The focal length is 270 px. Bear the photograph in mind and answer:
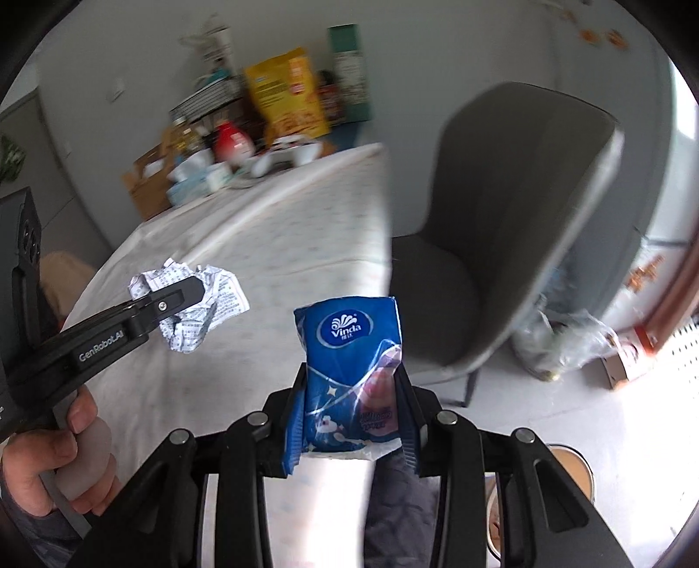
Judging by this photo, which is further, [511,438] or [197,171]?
[197,171]

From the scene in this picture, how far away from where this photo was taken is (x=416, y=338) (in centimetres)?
52.1

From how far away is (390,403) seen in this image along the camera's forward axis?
9.7 cm

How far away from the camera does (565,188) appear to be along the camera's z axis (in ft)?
0.693

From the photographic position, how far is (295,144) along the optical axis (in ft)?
1.535

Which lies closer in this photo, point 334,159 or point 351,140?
point 334,159

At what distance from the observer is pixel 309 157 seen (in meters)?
0.450

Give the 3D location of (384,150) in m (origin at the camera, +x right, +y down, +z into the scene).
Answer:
(0.064, -0.272, 0.432)

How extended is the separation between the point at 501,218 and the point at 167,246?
0.629 m

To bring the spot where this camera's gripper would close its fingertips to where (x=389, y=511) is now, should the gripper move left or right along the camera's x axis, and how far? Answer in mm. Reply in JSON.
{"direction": "right", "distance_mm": 51}

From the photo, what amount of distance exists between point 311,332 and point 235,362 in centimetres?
13.6

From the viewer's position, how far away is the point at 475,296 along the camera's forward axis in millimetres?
554

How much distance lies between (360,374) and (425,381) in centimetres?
44.6

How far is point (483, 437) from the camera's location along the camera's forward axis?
69mm

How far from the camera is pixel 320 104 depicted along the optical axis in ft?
2.017

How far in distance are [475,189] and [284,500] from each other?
2.000 feet

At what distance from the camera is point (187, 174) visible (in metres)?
0.496

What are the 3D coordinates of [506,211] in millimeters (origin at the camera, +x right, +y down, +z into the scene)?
(297, -166, 425)

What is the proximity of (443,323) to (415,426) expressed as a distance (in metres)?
0.487

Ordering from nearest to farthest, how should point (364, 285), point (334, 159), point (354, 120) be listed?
1. point (364, 285)
2. point (334, 159)
3. point (354, 120)

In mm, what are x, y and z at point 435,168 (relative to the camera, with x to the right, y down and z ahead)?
(217, -330, 595)

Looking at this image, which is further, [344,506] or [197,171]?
[197,171]

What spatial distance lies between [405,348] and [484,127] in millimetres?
494

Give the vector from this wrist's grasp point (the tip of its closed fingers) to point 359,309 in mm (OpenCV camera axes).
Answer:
(3, -33, -16)

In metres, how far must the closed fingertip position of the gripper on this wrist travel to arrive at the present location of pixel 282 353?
0.096

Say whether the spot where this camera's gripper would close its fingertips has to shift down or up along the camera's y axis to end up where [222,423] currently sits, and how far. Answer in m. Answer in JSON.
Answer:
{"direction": "down", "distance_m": 0.059}

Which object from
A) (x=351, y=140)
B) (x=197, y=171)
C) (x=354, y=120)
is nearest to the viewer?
(x=197, y=171)
